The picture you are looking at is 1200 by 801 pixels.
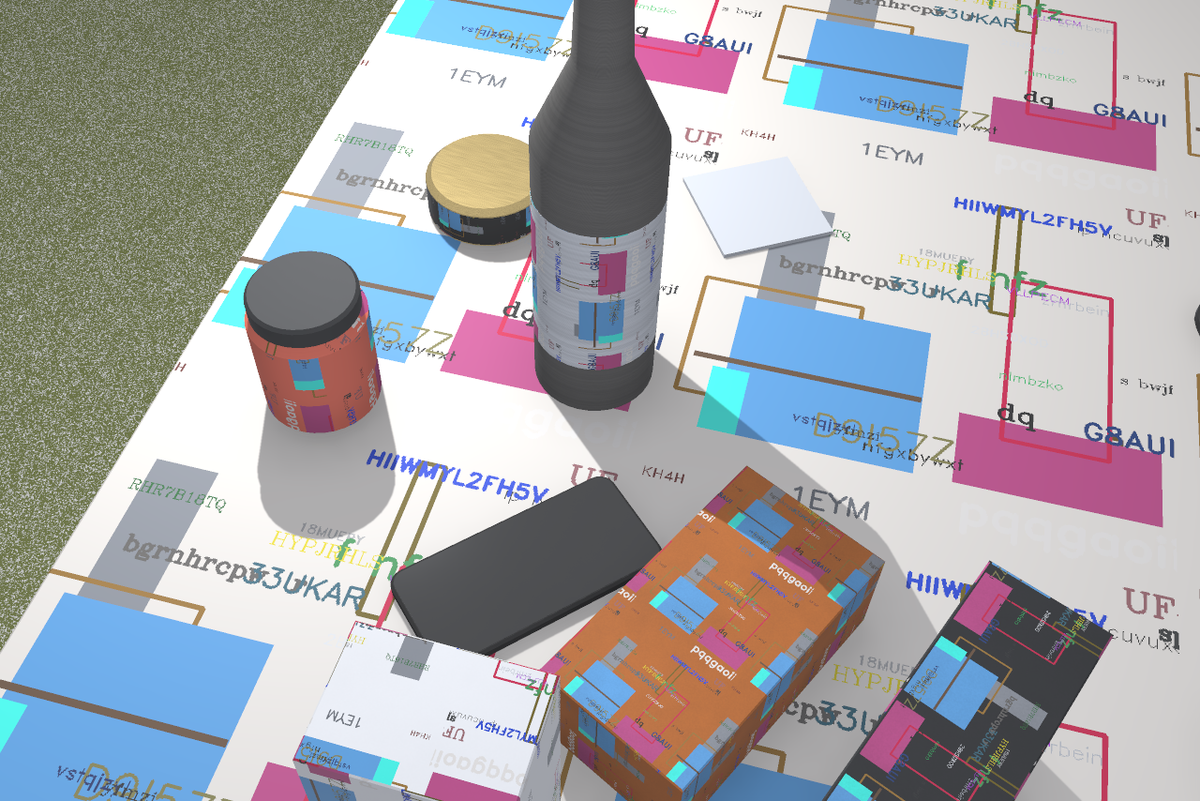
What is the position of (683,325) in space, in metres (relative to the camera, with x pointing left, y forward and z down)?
(-0.055, 0.852, -0.049)

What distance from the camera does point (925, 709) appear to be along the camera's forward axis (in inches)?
20.39

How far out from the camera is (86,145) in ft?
6.874

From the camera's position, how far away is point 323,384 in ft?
2.458

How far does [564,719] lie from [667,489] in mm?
176

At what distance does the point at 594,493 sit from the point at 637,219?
168 mm

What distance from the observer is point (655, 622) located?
64.3 centimetres

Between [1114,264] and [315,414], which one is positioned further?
[1114,264]

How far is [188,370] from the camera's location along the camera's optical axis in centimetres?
82.0

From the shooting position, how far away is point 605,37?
0.617 metres

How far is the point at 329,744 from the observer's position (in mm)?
498

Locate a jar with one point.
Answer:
(312, 341)

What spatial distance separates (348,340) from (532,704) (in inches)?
11.78

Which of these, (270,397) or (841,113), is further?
(841,113)

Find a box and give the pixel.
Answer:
[711,642]

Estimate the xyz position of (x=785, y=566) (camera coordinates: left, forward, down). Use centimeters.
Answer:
(-9.5, 66.5, 8.6)

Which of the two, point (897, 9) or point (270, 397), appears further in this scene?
point (897, 9)

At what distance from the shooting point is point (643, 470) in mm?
779

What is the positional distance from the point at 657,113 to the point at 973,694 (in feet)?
1.072
